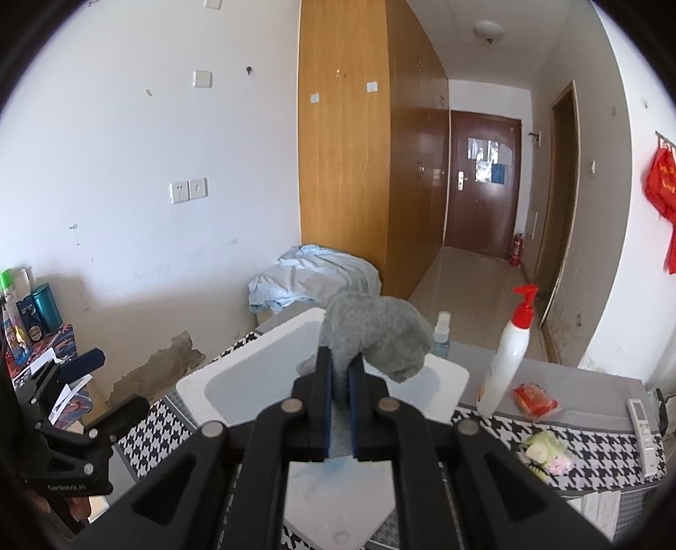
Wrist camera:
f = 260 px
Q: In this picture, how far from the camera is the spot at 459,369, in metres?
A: ~0.19 metres
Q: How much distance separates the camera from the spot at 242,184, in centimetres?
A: ~116 centimetres
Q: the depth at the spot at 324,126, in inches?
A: ~50 inches
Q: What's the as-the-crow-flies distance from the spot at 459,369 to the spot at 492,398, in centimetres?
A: ~18 centimetres
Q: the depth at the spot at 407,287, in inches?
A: ~81 inches
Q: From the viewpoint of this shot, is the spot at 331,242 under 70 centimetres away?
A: nope
